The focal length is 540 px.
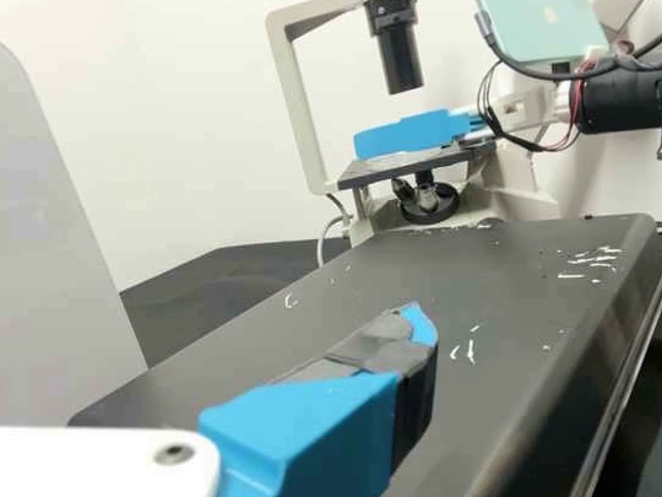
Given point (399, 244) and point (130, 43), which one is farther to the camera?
point (130, 43)

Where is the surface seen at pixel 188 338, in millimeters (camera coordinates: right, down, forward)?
(-188, 118, 726)

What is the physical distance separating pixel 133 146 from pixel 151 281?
0.910 feet

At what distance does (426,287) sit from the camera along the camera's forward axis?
37.1 cm

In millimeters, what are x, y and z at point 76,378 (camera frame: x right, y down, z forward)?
(-168, 86, 368)

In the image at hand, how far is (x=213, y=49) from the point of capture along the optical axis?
1046 mm

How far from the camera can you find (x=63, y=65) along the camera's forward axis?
1040 millimetres

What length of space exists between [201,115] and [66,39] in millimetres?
268

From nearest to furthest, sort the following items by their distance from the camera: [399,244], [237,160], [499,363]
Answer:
[499,363] → [399,244] → [237,160]

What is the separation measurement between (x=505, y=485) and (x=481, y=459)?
1.1cm

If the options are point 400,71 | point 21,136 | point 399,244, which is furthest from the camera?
point 400,71

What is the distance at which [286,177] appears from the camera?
1.057 m

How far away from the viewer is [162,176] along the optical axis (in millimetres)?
1181

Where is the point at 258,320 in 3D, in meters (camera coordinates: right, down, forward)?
(-0.053, 0.053, 0.397)

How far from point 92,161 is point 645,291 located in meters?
0.998

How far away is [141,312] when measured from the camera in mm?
918

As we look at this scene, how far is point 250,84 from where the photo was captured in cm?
102.8

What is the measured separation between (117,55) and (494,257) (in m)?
0.984

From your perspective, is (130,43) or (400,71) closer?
(400,71)

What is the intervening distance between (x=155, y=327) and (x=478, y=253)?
1.848 feet

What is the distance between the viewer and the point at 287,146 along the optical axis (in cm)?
103.1

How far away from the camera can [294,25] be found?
2.061 ft
